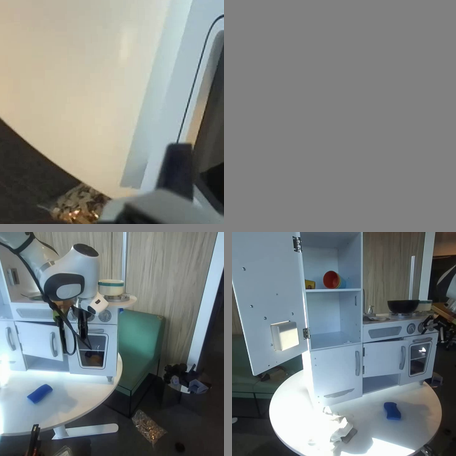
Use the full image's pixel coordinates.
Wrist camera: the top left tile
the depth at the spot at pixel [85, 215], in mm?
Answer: It's 1266 mm away.
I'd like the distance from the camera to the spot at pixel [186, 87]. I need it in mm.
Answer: 411 mm from the camera.
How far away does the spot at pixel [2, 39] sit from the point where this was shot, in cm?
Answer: 45.9 cm, roughly.
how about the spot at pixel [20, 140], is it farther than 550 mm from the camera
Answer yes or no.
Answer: Yes
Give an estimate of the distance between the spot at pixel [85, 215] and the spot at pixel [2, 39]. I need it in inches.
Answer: I get 33.8 in.
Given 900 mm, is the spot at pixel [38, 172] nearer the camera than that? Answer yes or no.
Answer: No
